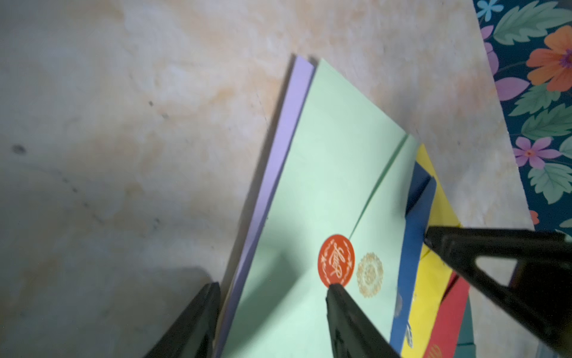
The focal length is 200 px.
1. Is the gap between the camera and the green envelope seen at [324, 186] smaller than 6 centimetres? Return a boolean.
false
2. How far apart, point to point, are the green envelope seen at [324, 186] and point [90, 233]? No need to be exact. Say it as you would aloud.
eleven centimetres
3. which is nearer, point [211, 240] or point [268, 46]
point [211, 240]
